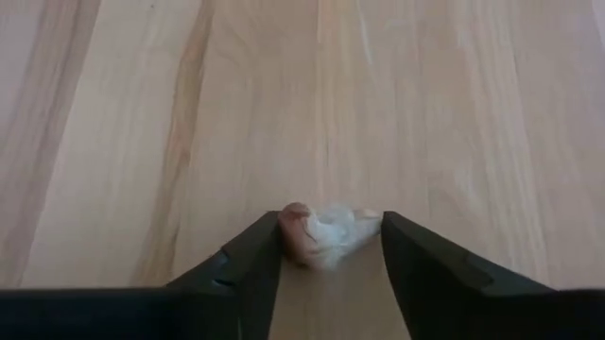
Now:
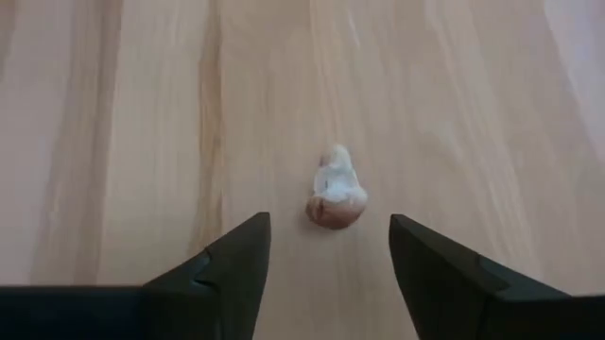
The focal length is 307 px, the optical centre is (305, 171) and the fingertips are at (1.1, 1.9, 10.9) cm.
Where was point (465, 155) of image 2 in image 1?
[482, 204]
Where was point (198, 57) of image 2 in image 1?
[180, 54]
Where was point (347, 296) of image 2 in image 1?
out of view
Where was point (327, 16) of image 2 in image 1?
[338, 25]
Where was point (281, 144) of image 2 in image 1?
[258, 161]
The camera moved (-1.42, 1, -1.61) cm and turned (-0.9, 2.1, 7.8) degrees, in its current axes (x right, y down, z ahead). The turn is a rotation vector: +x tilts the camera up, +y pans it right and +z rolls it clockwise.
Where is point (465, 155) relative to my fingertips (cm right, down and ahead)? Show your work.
Match in image 1: (482, 204)
Lens distortion: small
Without the rotation = (482, 204) rotated by (0.9, -2.1, -7.8) degrees = (470, 175)
Parallax in y = 175 − 155 = 20 px
Pixels from centre = 175 − 171 = 4 px
Depth = (focal length × move down − pixels from centre × move ahead) / parallax = (307 × 1 − 4 × (-1.61)) / 20 = (307 − (-6.44)) / 20 = 313.44 / 20 = 15.7 cm
Right of the camera = (x − centre x) × depth / focal length = (465 − 305) × 15.7 / 307 = 8.2 cm
Down from the camera = (y − centre y) × depth / focal length = (155 − 171) × 15.7 / 307 = -0.8 cm
From the fingertips = (right, down, depth) − fingertips = (8.2, -0.8, 15.7) − (1.1, 1.9, 10.9) = (7.1, -2.7, 4.8) cm
Is that point where the fingertips would close? no
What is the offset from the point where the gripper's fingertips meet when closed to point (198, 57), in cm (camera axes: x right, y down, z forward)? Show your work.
Match in image 1: (180, 54)
Lens distortion: small
Without the rotation = (180, 54) rotated by (0.9, -2.1, -7.8) degrees = (150, 66)
Parallax in x = 150 − 198 = -48 px
Pixels from centre = 150 − 305 = -155 px
Depth = (focal length × move right − pixels from centre × move ahead) / parallax = (307 × (-1.42) − (-155) × (-1.61)) / (-48) = (-435.94 − 249.55) / (-48) = -685.49 / (-48) = 14.3 cm
Right of the camera = (x − centre x) × depth / focal length = (198 − 305) × 14.3 / 307 = -5.0 cm
Down from the camera = (y − centre y) × depth / focal length = (57 − 171) × 14.3 / 307 = -5.3 cm
From the fingertips = (right, down, depth) − fingertips = (-5.0, -5.3, 14.3) − (1.1, 1.9, 10.9) = (-6.1, -7.2, 3.4) cm
Is that point where the fingertips would close? no
